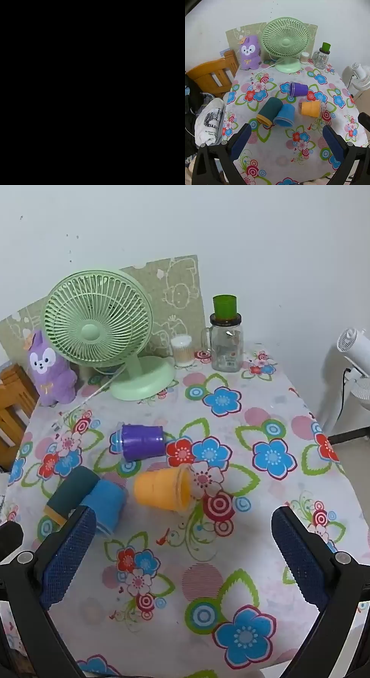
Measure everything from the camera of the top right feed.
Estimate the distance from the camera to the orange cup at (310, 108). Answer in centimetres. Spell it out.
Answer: Thirty-one centimetres
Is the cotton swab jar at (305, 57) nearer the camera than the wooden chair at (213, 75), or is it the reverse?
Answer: The cotton swab jar
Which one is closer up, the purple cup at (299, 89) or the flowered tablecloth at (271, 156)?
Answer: The flowered tablecloth
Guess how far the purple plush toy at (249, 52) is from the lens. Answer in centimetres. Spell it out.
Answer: Forty-seven centimetres
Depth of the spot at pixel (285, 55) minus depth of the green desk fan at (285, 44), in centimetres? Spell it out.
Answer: Seven centimetres
